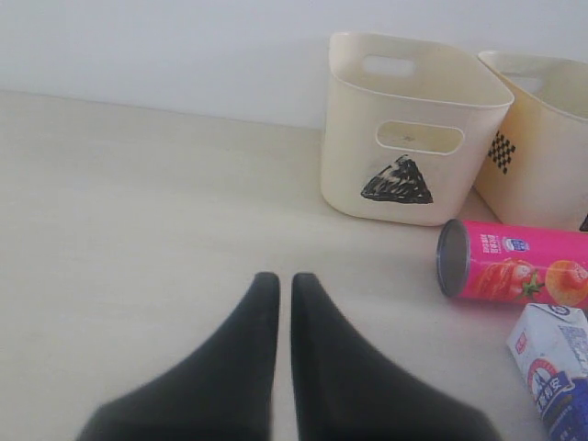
[request] Does the camera see the pink tube seen at (524, 266) from a shorter distance than the spot at pixel (27, 383)?
A. Yes B. No
[reply] B
[request] Estimate depth: the spot at pixel (408, 216).
A. 90.4 cm B. 48.1 cm
[reply] B
[request] what depth is the spot at pixel (453, 249) at
A. 39.2 cm B. 22.7 cm C. 67.6 cm
[reply] A
[request] Give the depth of the spot at pixel (543, 220) relative to the camera.
A. 47.0 cm B. 28.1 cm C. 16.9 cm D. 10.1 cm
[reply] A
[request] Depth difference? the spot at pixel (464, 61) vs. the spot at pixel (460, 265).
A. 80.3 cm B. 19.7 cm C. 9.7 cm D. 39.7 cm
[reply] B
